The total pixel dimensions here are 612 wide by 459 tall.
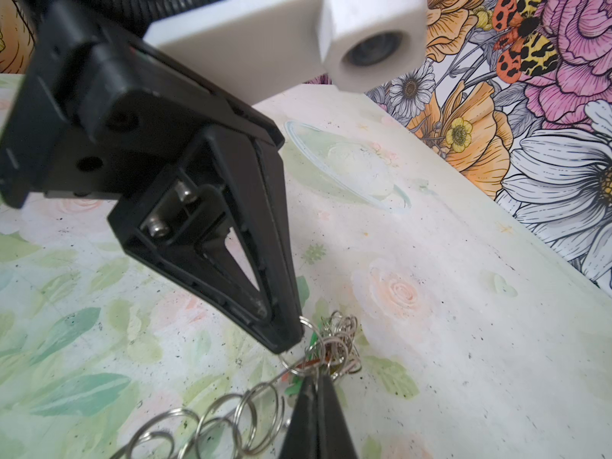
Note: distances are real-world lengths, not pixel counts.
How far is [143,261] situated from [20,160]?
0.152 feet

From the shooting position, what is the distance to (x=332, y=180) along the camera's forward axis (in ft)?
1.345

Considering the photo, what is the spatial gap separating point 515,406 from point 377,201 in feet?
0.901

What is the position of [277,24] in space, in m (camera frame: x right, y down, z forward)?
(-0.009, -0.061, 0.085)

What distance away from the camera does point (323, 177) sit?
411mm

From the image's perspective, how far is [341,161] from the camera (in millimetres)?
456

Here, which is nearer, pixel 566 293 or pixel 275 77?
pixel 275 77

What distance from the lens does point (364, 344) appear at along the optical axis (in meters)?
0.243

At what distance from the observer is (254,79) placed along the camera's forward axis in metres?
0.110

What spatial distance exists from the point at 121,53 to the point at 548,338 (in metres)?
0.437

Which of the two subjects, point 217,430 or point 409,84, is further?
point 409,84

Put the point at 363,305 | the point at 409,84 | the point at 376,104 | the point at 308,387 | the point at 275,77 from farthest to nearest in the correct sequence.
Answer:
the point at 376,104
the point at 409,84
the point at 363,305
the point at 275,77
the point at 308,387

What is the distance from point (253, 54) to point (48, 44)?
55 millimetres

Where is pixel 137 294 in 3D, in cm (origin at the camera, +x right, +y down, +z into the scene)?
(-14.9, 5.5, 23.4)

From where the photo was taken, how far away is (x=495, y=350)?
0.266 meters

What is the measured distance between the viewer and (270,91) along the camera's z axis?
119 mm

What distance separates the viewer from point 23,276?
0.746 ft

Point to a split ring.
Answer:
(303, 320)
